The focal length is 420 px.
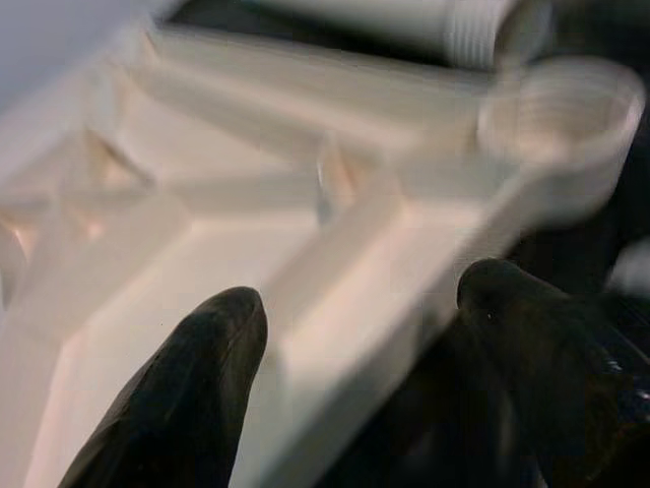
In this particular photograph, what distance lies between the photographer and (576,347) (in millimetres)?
64

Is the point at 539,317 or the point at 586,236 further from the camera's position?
the point at 586,236

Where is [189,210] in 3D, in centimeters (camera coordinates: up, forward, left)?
(1.9, 25.1, 8.6)

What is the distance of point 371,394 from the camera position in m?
0.148

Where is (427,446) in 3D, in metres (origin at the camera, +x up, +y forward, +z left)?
(-0.068, 0.137, -0.032)

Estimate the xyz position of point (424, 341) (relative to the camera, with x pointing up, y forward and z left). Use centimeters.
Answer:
(-3.8, 15.8, -3.6)

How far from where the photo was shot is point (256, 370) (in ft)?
0.307

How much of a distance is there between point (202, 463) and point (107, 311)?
0.200 metres

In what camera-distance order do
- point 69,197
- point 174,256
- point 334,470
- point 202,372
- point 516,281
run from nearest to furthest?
point 202,372
point 516,281
point 334,470
point 174,256
point 69,197

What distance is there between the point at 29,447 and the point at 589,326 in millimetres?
232

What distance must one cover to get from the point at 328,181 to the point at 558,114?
0.352ft

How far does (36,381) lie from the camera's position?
0.689ft

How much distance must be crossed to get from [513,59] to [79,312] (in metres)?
0.278

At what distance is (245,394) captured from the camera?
8.4 cm

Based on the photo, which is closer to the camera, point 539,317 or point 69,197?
point 539,317

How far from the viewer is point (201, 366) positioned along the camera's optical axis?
66mm

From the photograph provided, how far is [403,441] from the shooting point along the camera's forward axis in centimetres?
14.0

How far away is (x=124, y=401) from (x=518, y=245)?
155mm

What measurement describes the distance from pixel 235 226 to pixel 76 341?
4.26 inches

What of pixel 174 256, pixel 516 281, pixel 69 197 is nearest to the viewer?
pixel 516 281

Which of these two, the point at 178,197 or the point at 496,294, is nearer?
the point at 496,294

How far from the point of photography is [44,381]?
8.33 inches

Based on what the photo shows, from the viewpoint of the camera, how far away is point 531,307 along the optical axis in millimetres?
77
